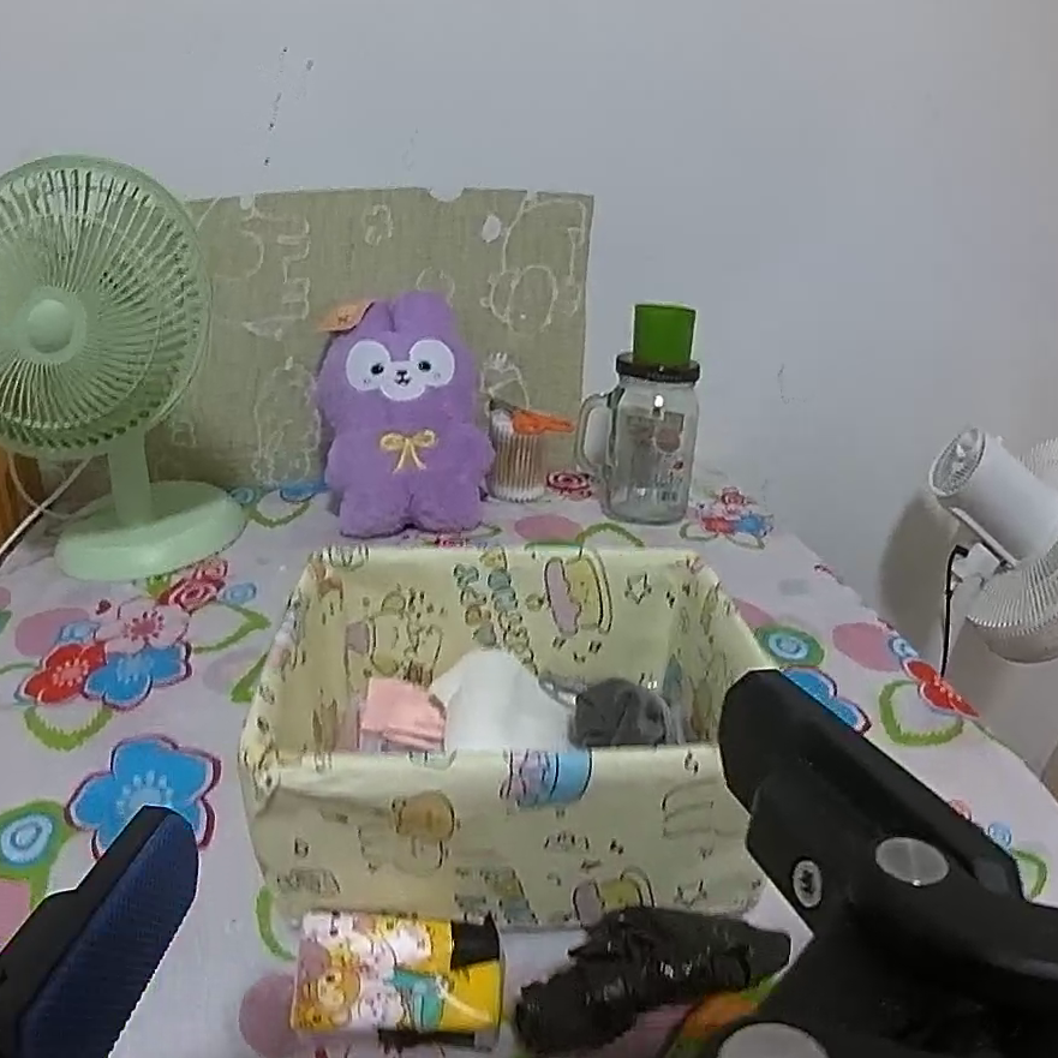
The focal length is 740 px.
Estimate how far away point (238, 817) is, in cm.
31.9
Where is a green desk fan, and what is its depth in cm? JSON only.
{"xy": [67, 292], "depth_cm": 37.3}
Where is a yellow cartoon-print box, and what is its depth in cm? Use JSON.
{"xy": [521, 840], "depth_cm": 23.6}
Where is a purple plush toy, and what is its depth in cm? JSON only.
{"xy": [401, 378], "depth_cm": 57.2}
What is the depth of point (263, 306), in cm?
60.9
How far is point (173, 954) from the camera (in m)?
0.251
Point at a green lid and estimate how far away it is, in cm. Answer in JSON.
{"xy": [661, 329], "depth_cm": 55.3}
